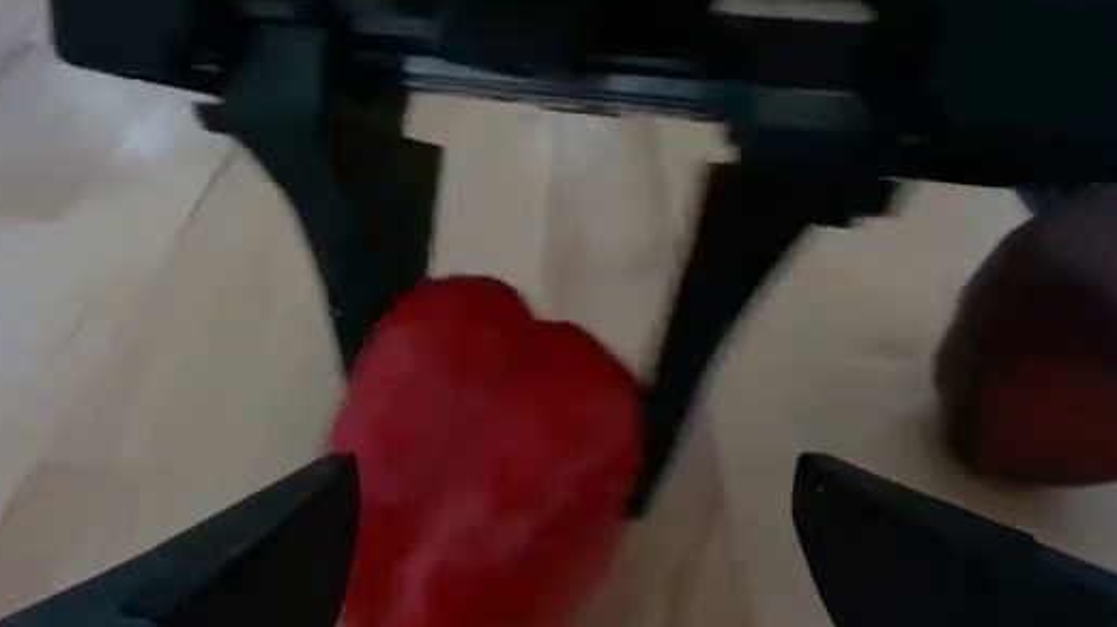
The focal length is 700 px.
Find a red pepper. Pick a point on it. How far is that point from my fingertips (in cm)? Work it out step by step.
Where the fingertips would meet: pixel (586, 491), depth: about 11.0 cm
Red pepper: pixel (486, 428), depth: about 12.3 cm
Ahead = object depth - fingertip depth = 12.3 - 11.0 = 1.3 cm
Right of the fingertips: about -1.6 cm
Down from the fingertips: about -0.9 cm
Distance = sqrt(ahead^2 + right^2 + down^2) = sqrt(1.3^2 + (-1.6)^2 + (-0.9)^2) = 2.2 cm
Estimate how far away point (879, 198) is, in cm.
10.0
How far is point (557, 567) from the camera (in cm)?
12.2
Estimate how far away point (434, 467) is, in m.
0.122
